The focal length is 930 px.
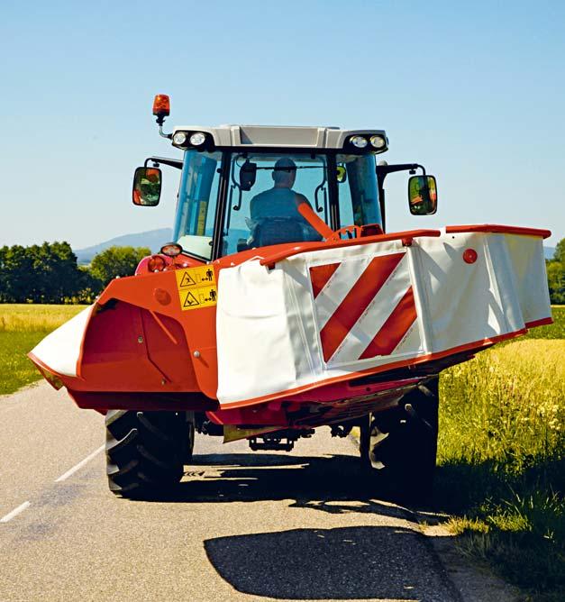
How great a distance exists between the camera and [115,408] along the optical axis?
6.38 meters

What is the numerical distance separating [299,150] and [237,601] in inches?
144

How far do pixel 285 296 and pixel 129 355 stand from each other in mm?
1554

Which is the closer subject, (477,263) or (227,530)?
(477,263)

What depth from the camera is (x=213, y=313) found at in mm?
5520

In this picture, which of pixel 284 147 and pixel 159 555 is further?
pixel 284 147

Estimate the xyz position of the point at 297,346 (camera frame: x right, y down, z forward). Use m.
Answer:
(0.08, 0.23, 4.80)

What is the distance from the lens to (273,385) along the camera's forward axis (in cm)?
488

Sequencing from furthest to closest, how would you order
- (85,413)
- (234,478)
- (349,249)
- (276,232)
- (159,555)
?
(85,413) > (234,478) > (276,232) > (159,555) > (349,249)

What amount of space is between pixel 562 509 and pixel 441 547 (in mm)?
1086

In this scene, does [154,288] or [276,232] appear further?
[276,232]

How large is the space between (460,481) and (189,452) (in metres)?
2.75

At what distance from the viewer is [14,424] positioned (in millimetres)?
12359

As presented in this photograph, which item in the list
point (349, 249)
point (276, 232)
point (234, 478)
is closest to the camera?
point (349, 249)

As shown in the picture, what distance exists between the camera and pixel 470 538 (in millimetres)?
6059

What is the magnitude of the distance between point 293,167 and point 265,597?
3.45 meters

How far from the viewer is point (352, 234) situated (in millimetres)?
6414

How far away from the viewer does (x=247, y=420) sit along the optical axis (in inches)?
222

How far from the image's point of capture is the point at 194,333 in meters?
5.59

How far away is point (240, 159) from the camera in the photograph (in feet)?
23.8

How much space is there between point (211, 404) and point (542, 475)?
3.13 m

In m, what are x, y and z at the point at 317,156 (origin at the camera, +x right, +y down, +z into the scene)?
(0.28, -1.14, 7.30)

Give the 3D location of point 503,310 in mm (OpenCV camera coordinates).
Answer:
(1190, 51, 5008)
